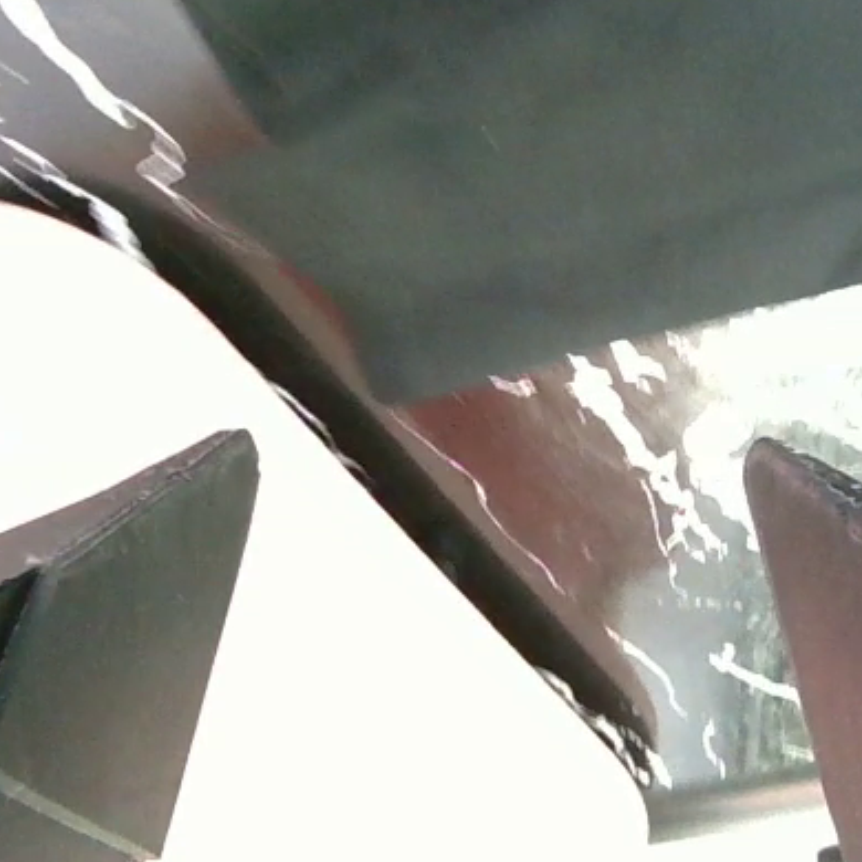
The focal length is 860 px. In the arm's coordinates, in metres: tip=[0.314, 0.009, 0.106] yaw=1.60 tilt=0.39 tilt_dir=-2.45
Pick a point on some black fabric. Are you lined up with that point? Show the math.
Black fabric: at (593, 74)
Spot straight below the gripper: (598, 223)
Offset right in the picture ≈ -0.004 m
Offset up in the picture ≈ 0.040 m
Picture right, in the arm's axes = (cos(yaw), sin(yaw)) = (cos(1.60), sin(1.60)) = (-0.029, 1.000)
Picture up, in the arm's axes = (-sin(yaw), cos(yaw)) = (-1.000, -0.029)
Move = offset right · picture right + offset up · picture up = -0.004 · (-0.029, 1.000) + 0.040 · (-1.000, -0.029) = (-0.040, -0.005) m
Goal = tip + move = (0.314, 0.009) + (-0.040, -0.005) = (0.274, 0.004) m
Length of the move = √((-0.040)² + (-0.005)²) = 0.040 m
Lined up (within 0.02 m)? 0.040 ≥ 0.02, so no
